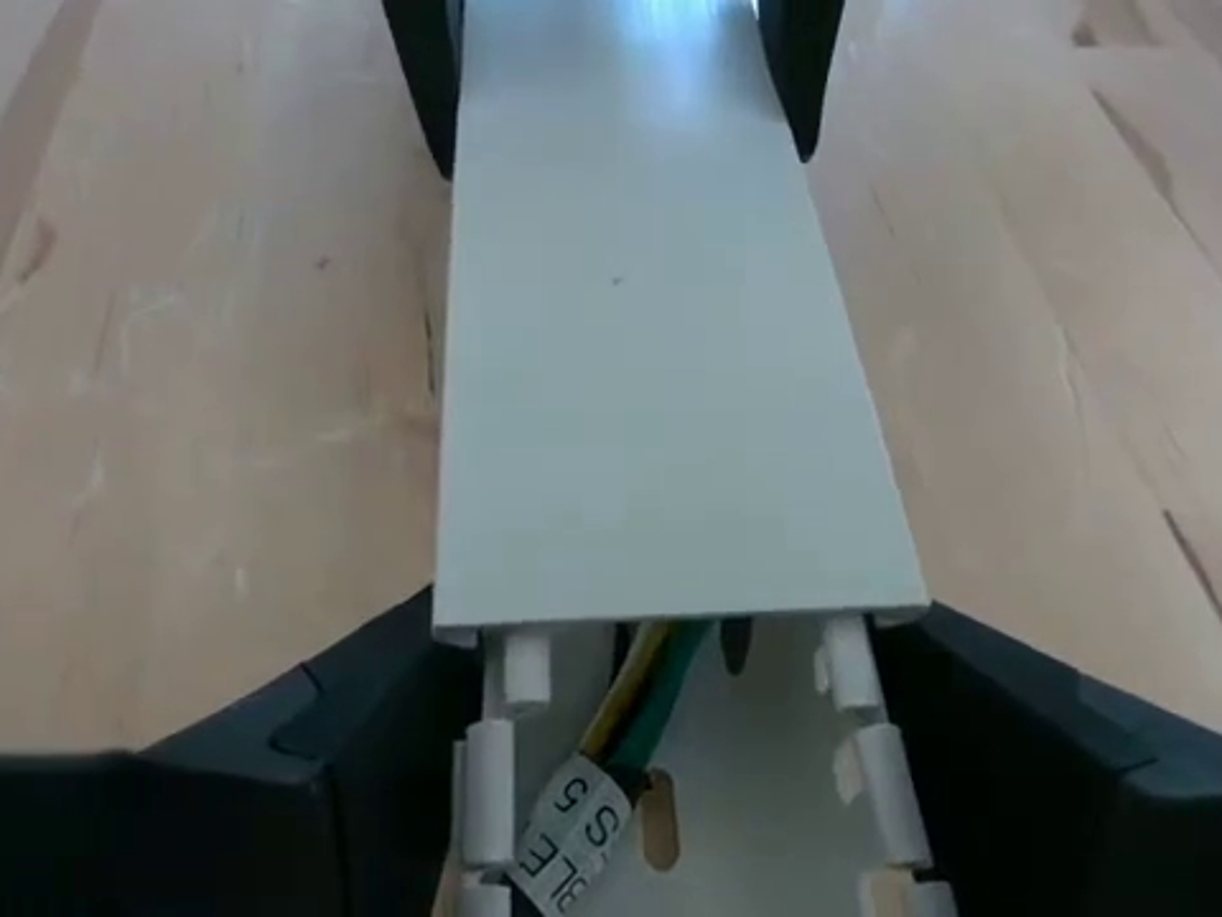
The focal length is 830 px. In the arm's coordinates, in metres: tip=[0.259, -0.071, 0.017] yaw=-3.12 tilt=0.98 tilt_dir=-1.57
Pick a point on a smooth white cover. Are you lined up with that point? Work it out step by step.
Smooth white cover: at (645, 332)
Spot straight below the gripper: (665, 609)
Error right in the picture ≈ -0.005 m
Error up in the picture ≈ 0.022 m
Picture right, in the arm's axes = (cos(yaw), sin(yaw)) = (cos(-3.12), sin(-3.12)) = (-1.000, -0.022)
Picture up, in the arm's axes = (-sin(yaw), cos(yaw)) = (0.022, -1.000)
Move = error right · picture right + error up · picture up = -0.005 · (-1.000, -0.022) + 0.022 · (0.022, -1.000) = (0.005, -0.022) m
New position = tip + move = (0.259, -0.071) + (0.005, -0.022) = (0.264, -0.093) m
Length of the move = √(0.005² + (-0.022)²) = 0.023 m
Lined up (within 0.02 m)? 0.023 ≥ 0.02, so no
